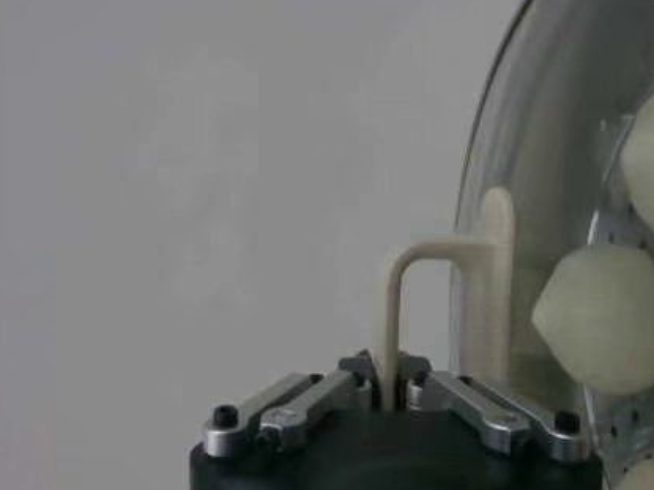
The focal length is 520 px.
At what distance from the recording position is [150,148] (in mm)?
512

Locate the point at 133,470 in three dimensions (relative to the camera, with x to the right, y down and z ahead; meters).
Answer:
(-0.194, 0.226, 0.537)

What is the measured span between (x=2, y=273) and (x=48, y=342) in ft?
0.267

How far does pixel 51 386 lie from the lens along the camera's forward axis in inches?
20.97

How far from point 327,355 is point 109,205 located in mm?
259

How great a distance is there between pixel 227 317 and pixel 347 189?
0.569 ft

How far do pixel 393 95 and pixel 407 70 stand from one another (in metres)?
0.028

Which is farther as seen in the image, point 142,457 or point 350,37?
point 142,457

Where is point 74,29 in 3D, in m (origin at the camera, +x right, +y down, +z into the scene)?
(-0.242, -0.207, 0.507)

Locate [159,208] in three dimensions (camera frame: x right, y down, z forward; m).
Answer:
(-0.162, -0.036, 0.517)

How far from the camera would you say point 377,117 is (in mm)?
504

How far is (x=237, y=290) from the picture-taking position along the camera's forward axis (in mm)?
522

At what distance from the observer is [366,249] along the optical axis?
1.696 ft

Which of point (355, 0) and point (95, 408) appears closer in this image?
point (355, 0)

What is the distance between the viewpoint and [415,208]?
512mm

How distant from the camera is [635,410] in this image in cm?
26.0

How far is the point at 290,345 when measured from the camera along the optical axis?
526 mm

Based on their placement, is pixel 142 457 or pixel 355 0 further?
pixel 142 457

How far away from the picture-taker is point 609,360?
238 millimetres

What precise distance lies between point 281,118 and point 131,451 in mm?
363

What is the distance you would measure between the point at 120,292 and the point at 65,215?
0.092 m
